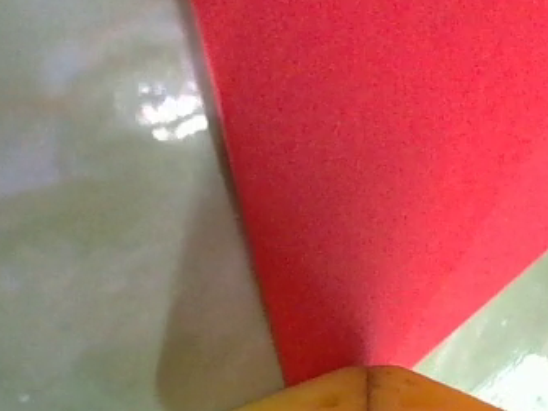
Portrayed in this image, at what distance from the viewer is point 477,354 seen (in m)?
0.118

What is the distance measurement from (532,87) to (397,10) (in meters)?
0.034

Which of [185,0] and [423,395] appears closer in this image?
[185,0]

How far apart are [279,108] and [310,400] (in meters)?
0.038

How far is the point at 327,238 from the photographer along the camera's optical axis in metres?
0.076

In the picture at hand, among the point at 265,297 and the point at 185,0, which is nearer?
the point at 185,0

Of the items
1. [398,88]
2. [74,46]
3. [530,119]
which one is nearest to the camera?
[74,46]

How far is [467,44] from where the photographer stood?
75 millimetres

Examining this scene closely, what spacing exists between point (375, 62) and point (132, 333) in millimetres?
37

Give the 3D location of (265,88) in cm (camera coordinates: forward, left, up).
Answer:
(6.0, 0.1, 1.1)

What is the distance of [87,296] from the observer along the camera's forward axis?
0.195 feet

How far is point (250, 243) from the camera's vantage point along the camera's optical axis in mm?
69

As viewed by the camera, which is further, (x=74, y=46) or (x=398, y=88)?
(x=398, y=88)

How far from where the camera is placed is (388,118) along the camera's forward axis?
0.239ft

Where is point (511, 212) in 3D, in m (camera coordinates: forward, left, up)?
(0.100, -0.038, -0.001)

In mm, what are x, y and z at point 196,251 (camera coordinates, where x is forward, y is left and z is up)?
(65, 7, -4)

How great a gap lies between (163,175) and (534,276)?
0.086m

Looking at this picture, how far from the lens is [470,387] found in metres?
0.124

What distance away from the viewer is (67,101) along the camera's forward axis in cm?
5.0

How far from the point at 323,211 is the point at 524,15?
0.124 feet

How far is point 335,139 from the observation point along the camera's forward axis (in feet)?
0.226

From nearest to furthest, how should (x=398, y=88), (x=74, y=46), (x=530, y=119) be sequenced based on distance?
(x=74, y=46)
(x=398, y=88)
(x=530, y=119)

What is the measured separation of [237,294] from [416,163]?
0.091 feet
